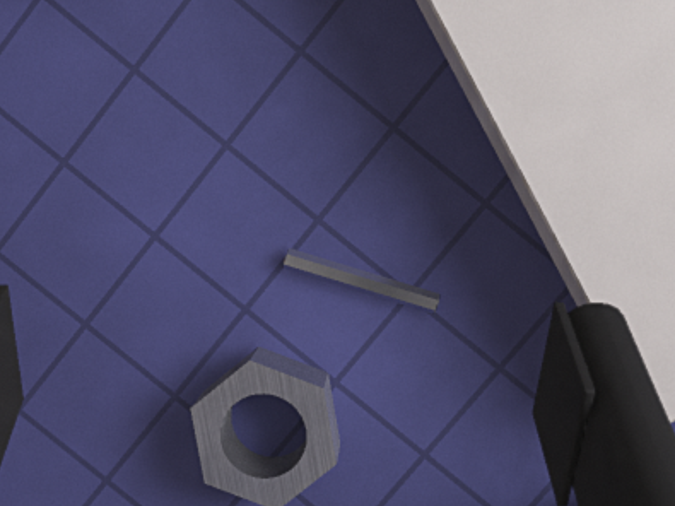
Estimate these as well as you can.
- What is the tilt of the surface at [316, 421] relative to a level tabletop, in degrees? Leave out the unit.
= 0
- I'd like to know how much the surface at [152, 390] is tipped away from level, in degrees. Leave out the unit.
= 0
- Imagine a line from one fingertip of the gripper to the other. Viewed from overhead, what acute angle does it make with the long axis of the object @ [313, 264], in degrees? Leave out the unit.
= 14
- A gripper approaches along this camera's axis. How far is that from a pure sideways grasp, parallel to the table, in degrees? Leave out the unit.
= 83
